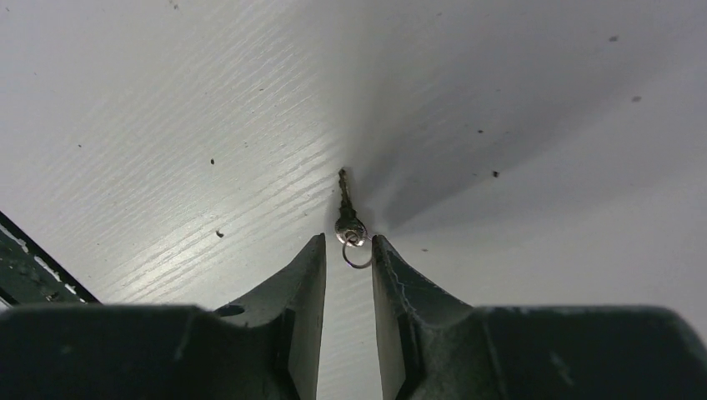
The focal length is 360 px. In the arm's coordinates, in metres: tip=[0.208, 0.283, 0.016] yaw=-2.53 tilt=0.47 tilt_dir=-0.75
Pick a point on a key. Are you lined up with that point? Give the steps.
Key: pixel (349, 228)
Where the gripper would land: (350, 231)
Offset right in the image: about 0.000 m
Offset up in the image: about 0.002 m
Image right, in the arm's axes = (cos(yaw), sin(yaw)) = (cos(-2.53), sin(-2.53)) = (-0.819, -0.574)
Image up, in the arm's axes = (-sin(yaw), cos(yaw)) = (0.574, -0.819)
Move = offset right * image right + offset up * image up = 0.000 * (-0.819, -0.574) + 0.002 * (0.574, -0.819) = (0.001, -0.002) m
Goal = tip + move = (0.208, 0.283) + (0.001, -0.002) = (0.209, 0.281) m
Length of the move = sqrt(0.001^2 + (-0.002)^2) = 0.002 m
Lined up (within 0.02 m)? 0.002 < 0.02, so yes
